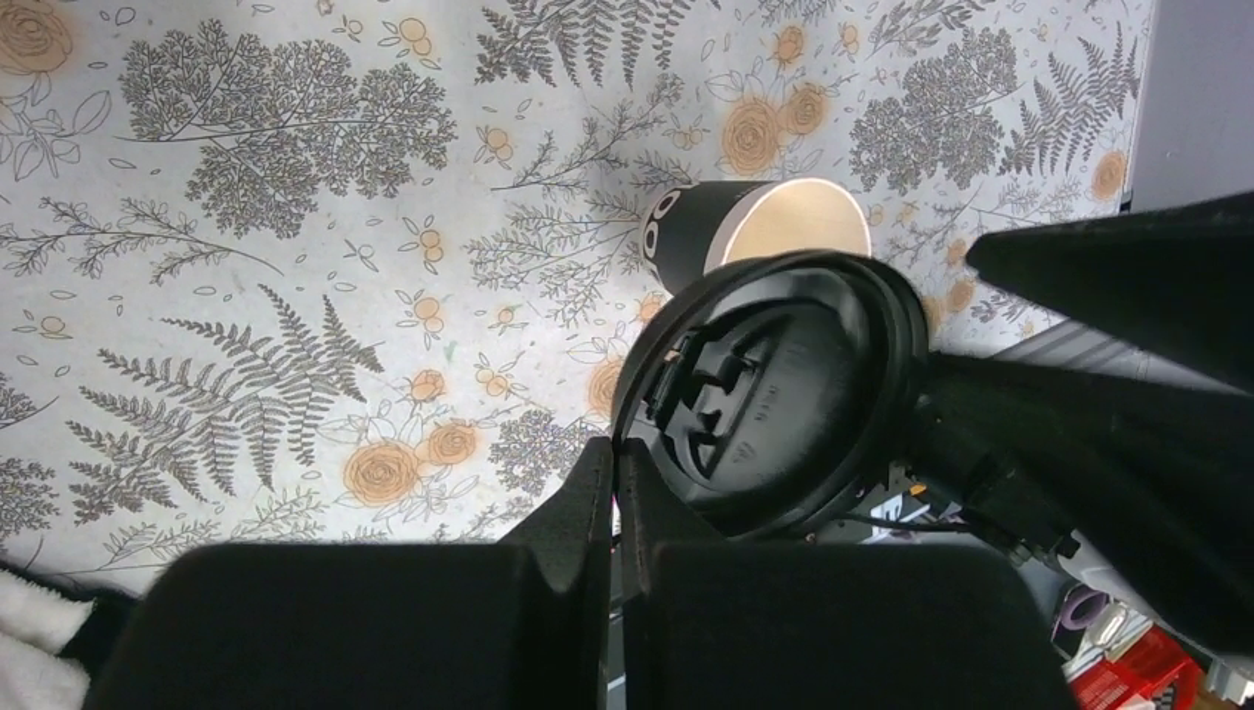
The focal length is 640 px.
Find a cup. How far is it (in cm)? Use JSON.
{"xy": [716, 222], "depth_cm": 28.8}
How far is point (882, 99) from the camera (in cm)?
41.1
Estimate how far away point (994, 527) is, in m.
0.455
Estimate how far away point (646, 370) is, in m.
0.137
